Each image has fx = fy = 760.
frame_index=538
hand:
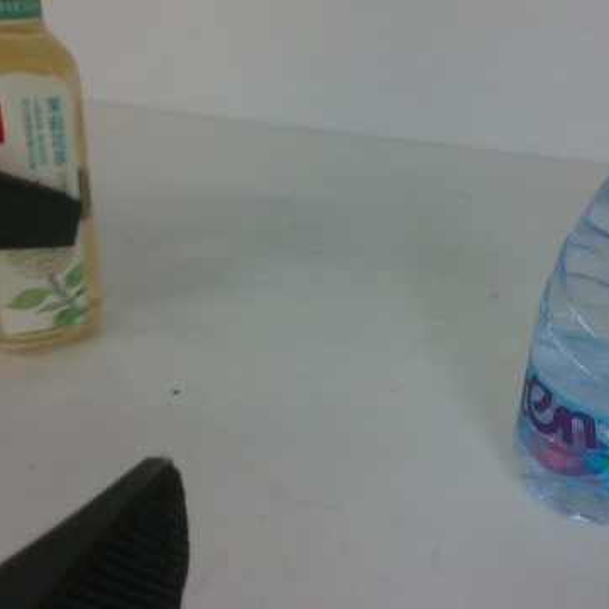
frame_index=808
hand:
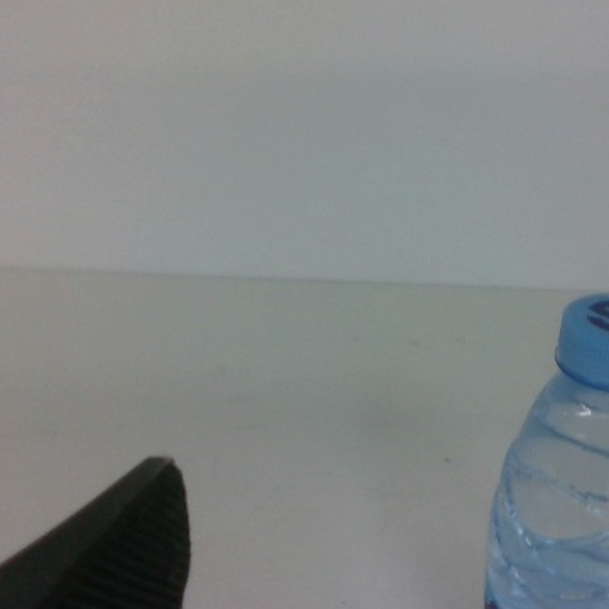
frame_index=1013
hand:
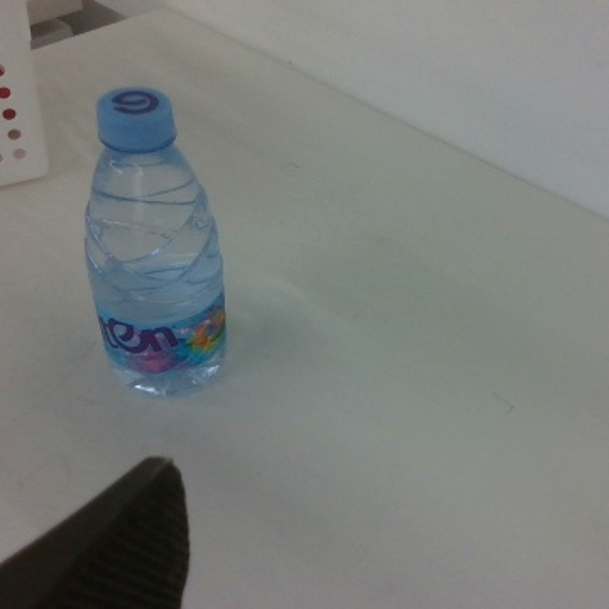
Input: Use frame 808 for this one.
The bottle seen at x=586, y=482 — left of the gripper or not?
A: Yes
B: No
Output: B
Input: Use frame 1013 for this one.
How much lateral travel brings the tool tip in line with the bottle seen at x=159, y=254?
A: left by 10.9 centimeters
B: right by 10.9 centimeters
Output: A
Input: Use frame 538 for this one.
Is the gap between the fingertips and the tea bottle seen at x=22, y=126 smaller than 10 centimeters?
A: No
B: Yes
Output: A
